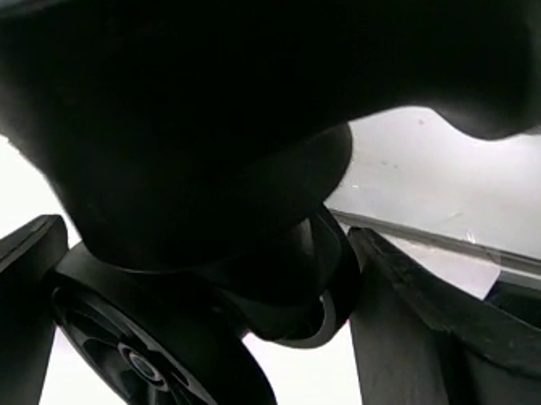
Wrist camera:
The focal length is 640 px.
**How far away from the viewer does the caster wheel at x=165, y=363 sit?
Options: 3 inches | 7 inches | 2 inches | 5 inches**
5 inches

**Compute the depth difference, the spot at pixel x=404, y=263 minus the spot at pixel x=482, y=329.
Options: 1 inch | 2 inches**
1 inch

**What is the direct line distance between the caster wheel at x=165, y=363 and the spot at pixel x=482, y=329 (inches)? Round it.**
2 inches

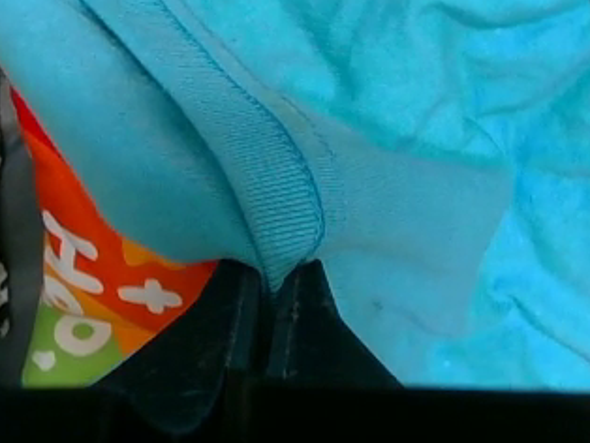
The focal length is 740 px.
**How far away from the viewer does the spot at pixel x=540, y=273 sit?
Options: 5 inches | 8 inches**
8 inches

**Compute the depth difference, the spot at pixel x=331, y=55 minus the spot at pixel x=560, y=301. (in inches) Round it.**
-1 inch

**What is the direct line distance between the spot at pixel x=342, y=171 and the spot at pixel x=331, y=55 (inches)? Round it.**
1 inch

